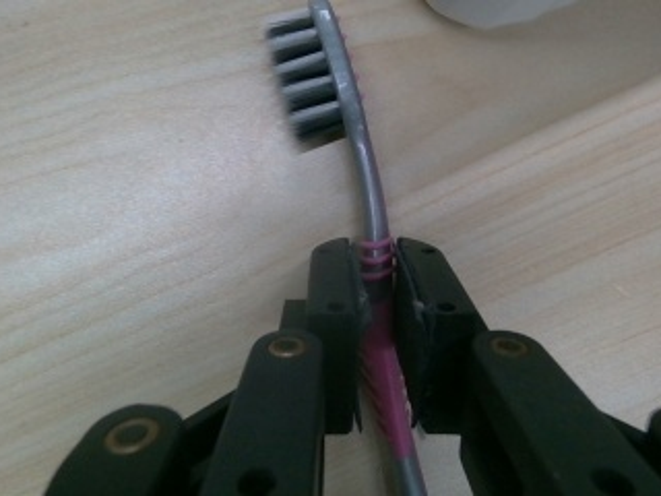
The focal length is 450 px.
**Question:** Depth reading at the spot at (583, 77)?
**Answer:** About 11.9 cm

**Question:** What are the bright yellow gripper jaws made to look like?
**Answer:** The jaws are black, not yellow.

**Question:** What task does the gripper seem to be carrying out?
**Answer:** Gripping a toothbrush

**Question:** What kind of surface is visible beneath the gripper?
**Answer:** It is a light surface with a wood grain.

**Question:** depth of the spot at (494, 79)
**Answer:** About 11.6 cm

**Question:** What's the depth to the toothbrush at (374, 197)?
**Answer:** About 10.0 cm

